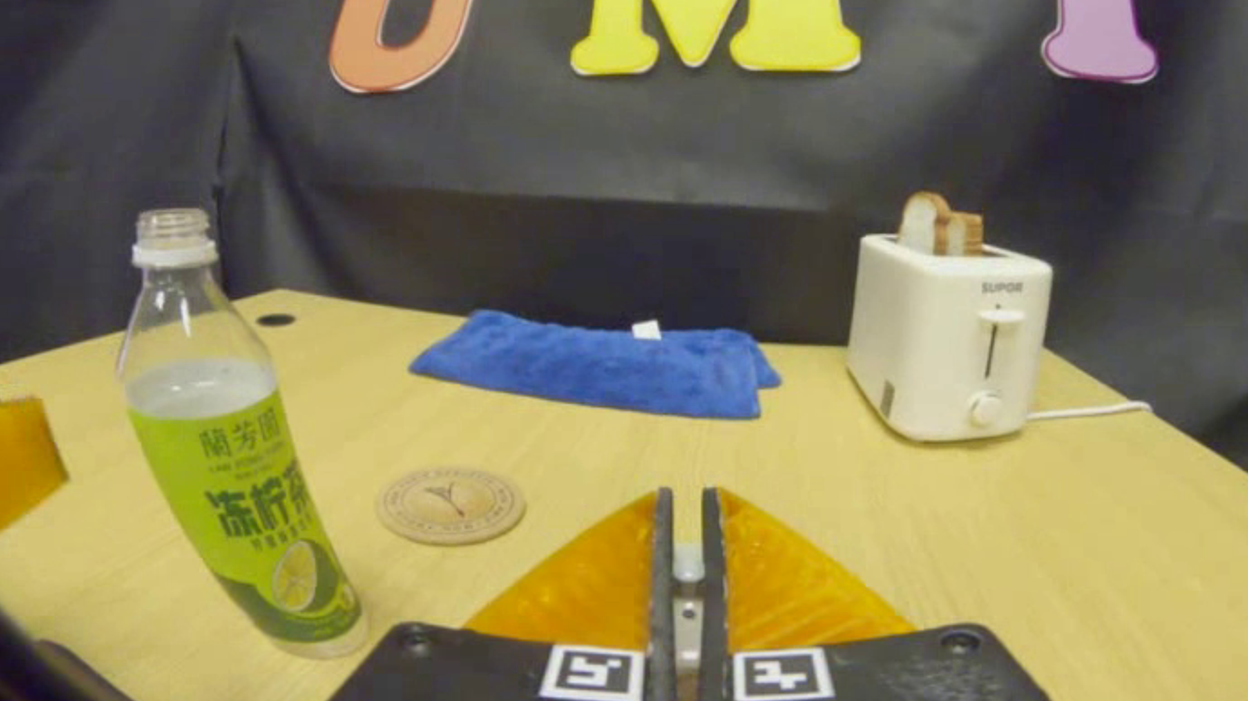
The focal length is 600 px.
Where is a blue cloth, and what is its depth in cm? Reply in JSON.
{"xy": [696, 372], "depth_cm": 57.4}
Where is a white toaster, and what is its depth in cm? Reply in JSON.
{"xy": [946, 339], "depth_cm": 42.7}
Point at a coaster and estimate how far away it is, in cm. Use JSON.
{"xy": [446, 508], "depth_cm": 31.2}
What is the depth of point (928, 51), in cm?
61.1
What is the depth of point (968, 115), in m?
0.616
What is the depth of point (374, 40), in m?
0.838
